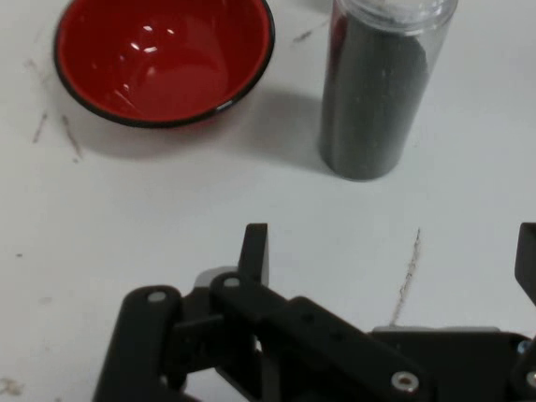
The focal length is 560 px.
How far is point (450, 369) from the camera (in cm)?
10.5
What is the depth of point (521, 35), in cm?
48.7
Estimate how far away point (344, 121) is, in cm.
36.2
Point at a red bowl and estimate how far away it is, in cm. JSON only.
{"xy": [165, 41], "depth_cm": 46.6}
